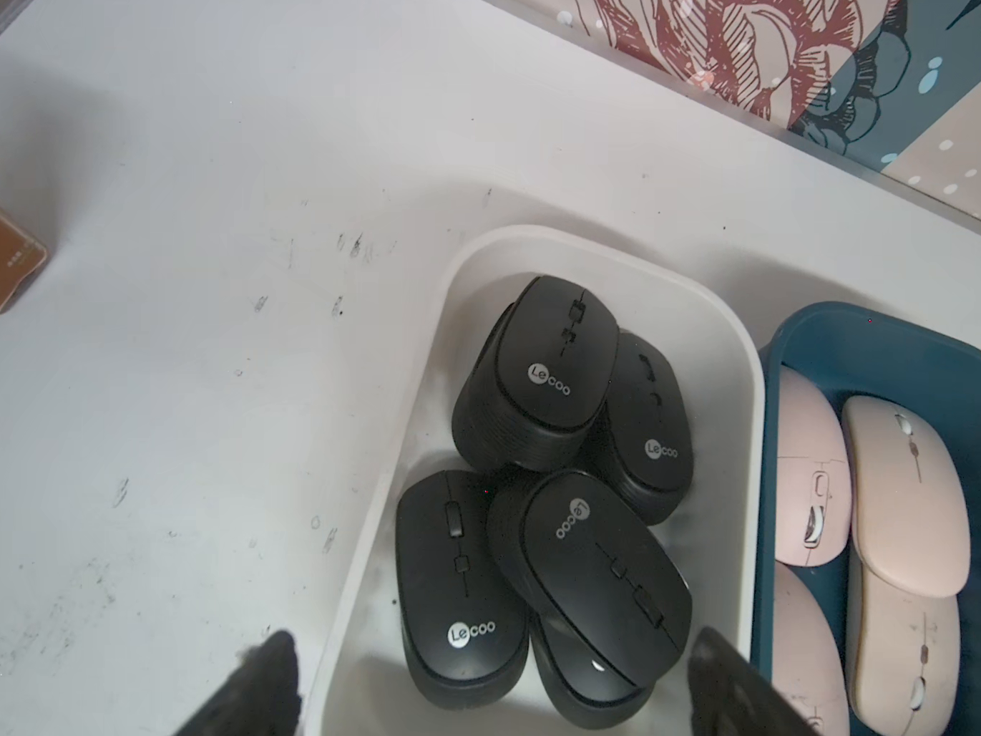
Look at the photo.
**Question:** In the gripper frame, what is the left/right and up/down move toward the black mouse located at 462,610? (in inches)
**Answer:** It's 0.5 inches to the left and 3.6 inches down.

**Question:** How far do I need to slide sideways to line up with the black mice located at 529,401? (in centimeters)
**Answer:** Best guess: 1.7 centimeters to the right.

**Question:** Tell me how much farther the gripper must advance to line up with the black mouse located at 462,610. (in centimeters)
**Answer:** 8.3 centimeters from the fingertips.

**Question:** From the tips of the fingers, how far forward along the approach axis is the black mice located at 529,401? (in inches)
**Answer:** That'd be 4.7 inches.

